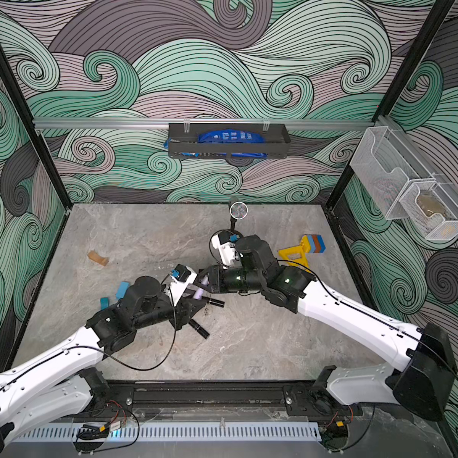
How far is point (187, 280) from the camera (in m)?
0.642
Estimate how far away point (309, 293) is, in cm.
52.0
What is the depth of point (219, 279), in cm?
63.7
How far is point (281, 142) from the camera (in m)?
0.967
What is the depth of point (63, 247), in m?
1.090
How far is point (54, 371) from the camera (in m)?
0.461
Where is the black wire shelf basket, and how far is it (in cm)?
(187, 141), 94.1 cm
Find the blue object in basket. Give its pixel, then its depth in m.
(218, 136), 0.945 m
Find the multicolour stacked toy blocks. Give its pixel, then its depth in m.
(316, 244), 1.059 m
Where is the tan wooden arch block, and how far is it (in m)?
(92, 255), 1.053 m
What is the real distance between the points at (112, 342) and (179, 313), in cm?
16.4
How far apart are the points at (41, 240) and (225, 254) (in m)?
0.761
